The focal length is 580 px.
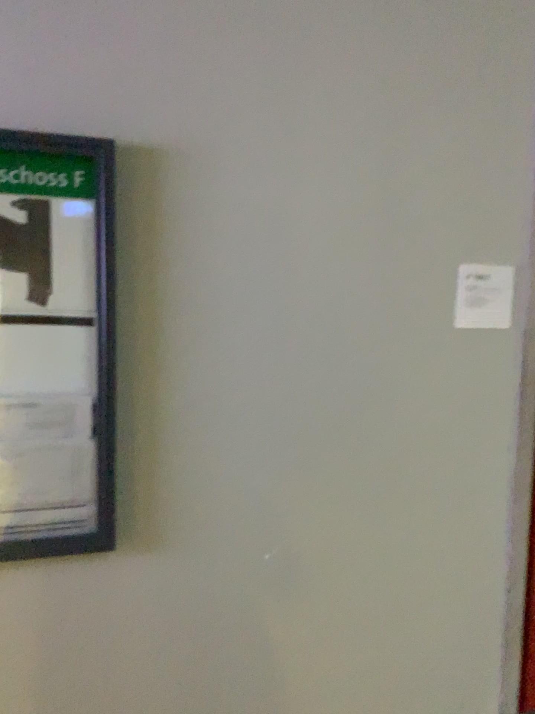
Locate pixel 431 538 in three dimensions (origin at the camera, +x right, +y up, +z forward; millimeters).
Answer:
(573, -654, 2014)

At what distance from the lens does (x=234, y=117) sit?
5.56ft

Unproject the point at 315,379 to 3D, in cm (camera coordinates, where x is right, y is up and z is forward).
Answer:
(15, -10, 184)

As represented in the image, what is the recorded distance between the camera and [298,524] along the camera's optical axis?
1.86 meters

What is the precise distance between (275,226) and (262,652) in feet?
4.42

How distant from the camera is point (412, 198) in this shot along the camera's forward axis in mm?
1880

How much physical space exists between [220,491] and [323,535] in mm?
385

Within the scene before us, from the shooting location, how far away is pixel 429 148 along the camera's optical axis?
6.17 feet

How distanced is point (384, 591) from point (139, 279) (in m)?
1.31

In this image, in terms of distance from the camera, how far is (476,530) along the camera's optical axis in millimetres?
2061

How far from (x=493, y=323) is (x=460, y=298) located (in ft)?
0.52

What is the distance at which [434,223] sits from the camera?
6.27 ft

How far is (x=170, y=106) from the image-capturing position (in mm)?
1640

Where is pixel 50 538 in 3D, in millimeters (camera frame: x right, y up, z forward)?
(-599, -523, 1612)

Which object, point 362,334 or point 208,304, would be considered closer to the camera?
point 208,304

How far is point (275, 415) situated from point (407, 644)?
3.14ft

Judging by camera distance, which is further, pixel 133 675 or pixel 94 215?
pixel 133 675

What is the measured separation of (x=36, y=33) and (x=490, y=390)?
1.77 meters

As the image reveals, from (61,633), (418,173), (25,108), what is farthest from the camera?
(418,173)

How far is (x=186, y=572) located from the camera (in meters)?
1.77

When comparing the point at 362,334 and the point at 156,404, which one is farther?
the point at 362,334

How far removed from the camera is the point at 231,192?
67.4 inches

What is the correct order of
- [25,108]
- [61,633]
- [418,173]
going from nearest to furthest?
[25,108], [61,633], [418,173]
